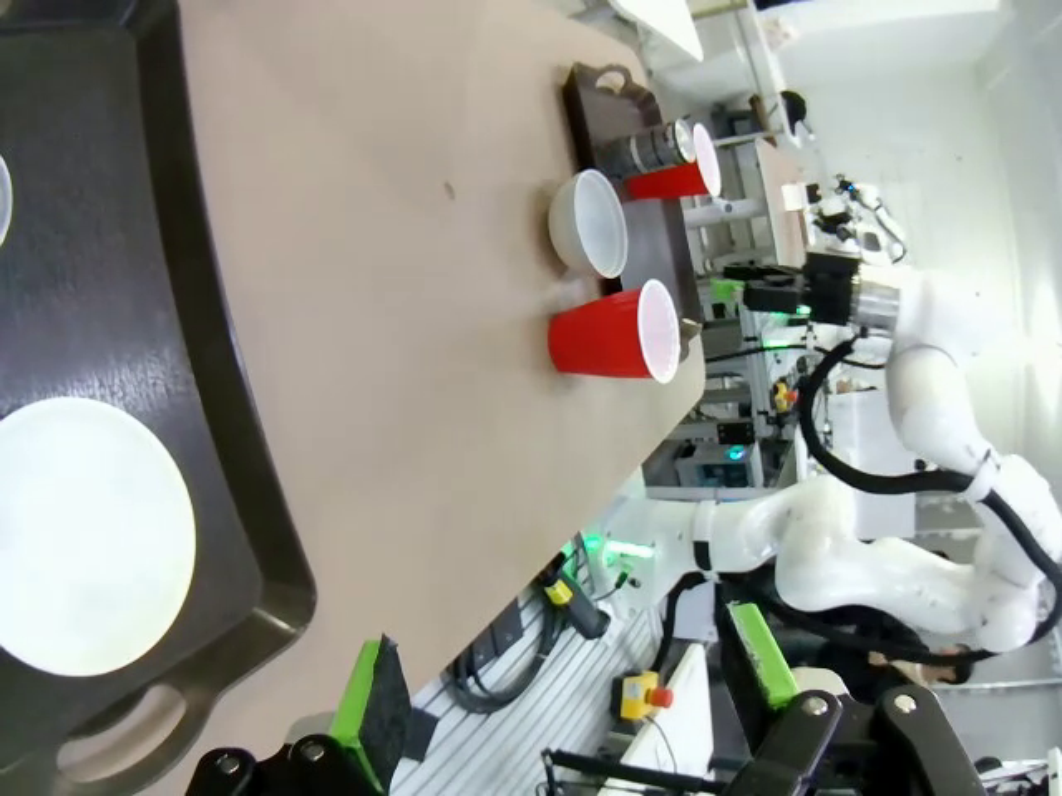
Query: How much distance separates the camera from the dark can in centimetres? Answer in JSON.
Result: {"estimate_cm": 64.1}
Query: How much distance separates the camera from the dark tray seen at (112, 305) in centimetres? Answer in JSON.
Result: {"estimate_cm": 24.7}
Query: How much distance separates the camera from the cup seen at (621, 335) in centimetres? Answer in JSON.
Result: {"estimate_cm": 53.4}
